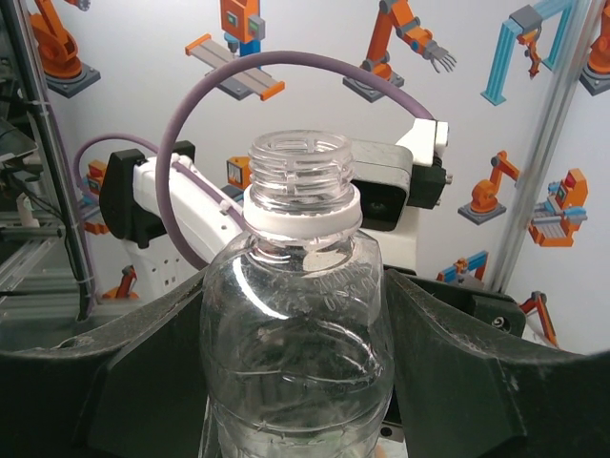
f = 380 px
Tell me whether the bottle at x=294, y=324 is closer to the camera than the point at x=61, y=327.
Yes
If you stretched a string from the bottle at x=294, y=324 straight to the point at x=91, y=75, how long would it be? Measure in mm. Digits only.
759
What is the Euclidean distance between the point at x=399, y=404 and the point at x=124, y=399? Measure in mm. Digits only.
86
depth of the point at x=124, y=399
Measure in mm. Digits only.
68
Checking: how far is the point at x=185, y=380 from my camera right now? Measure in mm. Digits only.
102
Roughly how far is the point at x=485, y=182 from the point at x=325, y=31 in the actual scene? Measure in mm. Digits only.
501
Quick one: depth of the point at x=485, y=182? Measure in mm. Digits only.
877
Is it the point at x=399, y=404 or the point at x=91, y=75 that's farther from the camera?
point at x=91, y=75
